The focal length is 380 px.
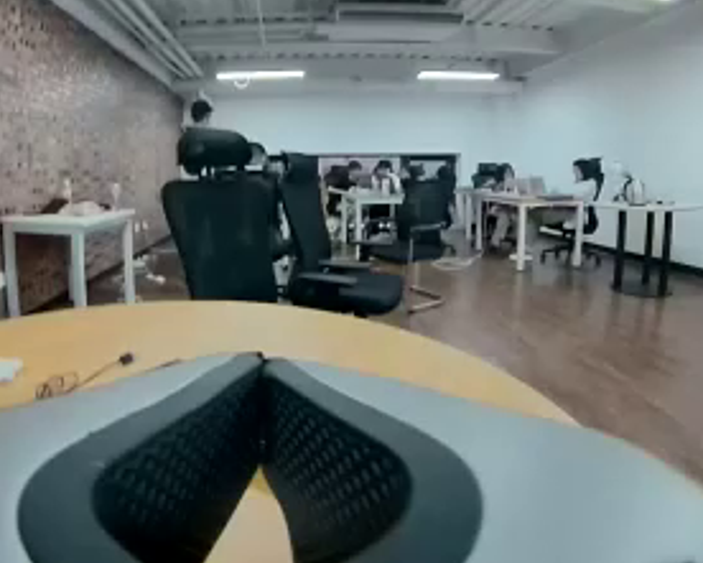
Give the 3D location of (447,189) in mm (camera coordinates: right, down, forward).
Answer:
(733, -663, 2867)

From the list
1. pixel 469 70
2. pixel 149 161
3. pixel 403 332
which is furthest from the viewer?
pixel 469 70

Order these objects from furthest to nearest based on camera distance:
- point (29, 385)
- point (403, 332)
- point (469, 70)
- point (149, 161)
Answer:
point (469, 70)
point (149, 161)
point (403, 332)
point (29, 385)

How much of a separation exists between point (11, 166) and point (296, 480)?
2.641m

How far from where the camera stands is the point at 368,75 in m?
4.138

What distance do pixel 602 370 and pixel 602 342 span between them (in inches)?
14.89

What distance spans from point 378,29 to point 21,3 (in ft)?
9.934

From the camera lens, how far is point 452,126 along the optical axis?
14.798ft

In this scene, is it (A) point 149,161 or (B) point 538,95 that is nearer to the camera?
(A) point 149,161

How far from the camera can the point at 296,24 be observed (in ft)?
10.899

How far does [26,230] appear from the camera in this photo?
1716 millimetres

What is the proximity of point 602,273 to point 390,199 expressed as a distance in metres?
2.234

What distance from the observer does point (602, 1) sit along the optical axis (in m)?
2.513

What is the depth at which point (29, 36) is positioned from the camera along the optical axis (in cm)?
153.4

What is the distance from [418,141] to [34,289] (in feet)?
13.864

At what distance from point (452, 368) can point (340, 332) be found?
0.211 metres

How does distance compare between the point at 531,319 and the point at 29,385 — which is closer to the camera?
the point at 29,385

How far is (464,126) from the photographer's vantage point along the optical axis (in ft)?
14.842

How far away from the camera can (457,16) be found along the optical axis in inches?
123.17

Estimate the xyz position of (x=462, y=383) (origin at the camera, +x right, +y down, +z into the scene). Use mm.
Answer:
(153, 143, 554)

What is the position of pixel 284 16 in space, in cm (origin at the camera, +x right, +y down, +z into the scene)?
(-62.4, -269.1, 328.6)

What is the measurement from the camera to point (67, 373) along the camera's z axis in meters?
0.481

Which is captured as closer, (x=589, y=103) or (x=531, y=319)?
(x=531, y=319)
